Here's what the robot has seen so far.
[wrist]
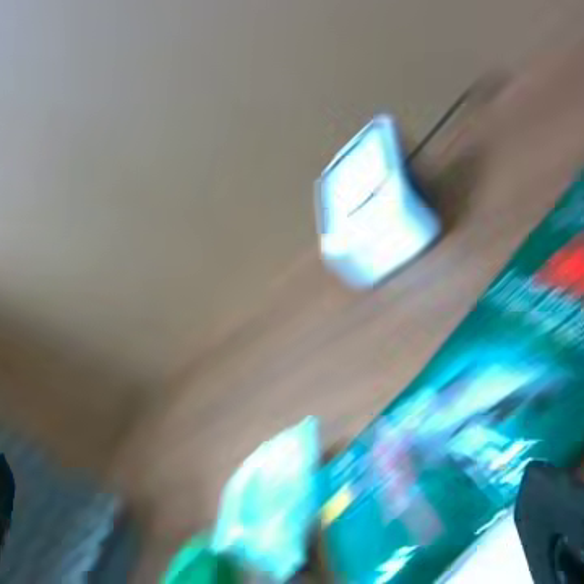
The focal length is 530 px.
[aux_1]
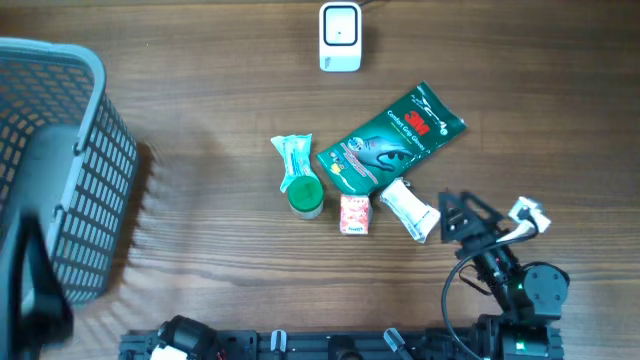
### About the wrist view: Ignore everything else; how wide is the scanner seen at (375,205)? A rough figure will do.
0.10 meters

